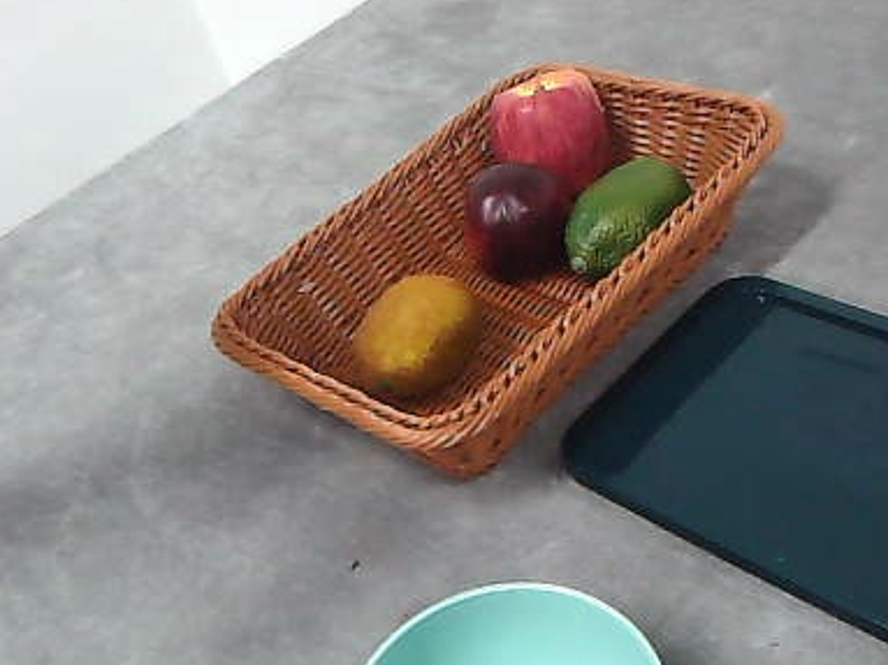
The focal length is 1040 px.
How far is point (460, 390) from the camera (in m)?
0.548
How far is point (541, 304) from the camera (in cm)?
58.0
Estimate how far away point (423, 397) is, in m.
0.532
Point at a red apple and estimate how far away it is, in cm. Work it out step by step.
Location: (548, 123)
Edge pixels: (493, 138), (606, 128)
Span in the image = sqrt((606 - 493)^2 + (138 - 128)^2) = 113 px
Real span: about 6.5 cm
Depth = focal length * real span / span in the image = 1040 * 6.5 / 113 = 59.8 cm
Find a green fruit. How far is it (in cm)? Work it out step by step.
Location: (636, 195)
Edge pixels: (568, 261), (666, 163)
Span in the image = sqrt((666 - 568)^2 + (261 - 163)^2) = 139 px
Real span: about 7.4 cm
Depth = focal length * real span / span in the image = 1040 * 7.4 / 139 = 55.4 cm
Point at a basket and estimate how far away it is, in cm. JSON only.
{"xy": [286, 323], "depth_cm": 58.6}
